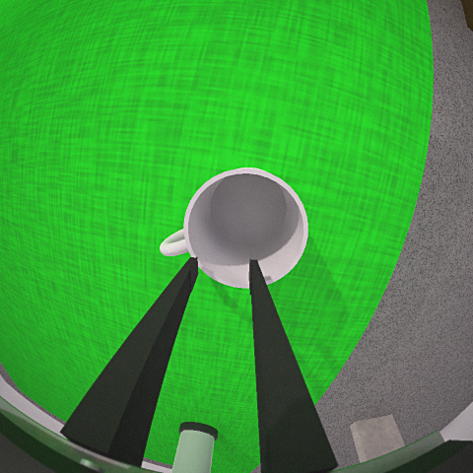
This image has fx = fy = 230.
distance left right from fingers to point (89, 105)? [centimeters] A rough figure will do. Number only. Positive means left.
17
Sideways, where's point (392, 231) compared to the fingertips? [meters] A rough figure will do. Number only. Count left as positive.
-0.19
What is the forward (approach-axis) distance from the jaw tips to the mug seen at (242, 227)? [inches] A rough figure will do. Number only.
3
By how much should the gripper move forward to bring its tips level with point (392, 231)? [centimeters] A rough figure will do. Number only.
8
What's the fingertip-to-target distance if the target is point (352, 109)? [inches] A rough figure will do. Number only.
8
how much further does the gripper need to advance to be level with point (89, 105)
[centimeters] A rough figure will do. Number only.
10
